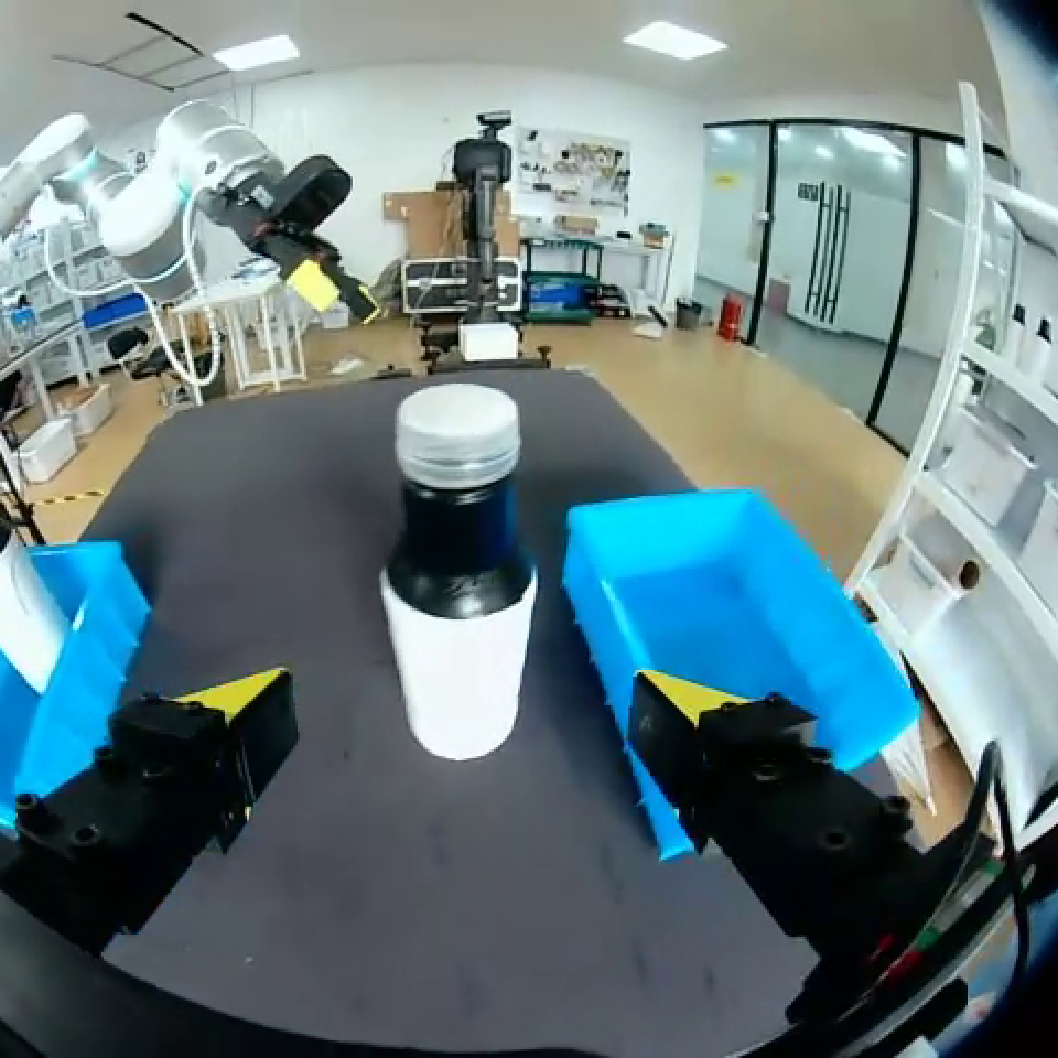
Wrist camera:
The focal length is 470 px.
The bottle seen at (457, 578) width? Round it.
Maybe 6 centimetres.
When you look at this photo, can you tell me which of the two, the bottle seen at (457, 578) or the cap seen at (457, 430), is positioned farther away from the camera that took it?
The bottle lies farther out.
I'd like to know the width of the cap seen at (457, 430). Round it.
I'd say 4 centimetres.
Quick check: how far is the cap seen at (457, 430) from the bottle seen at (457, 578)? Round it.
Around 5 centimetres, point to point.
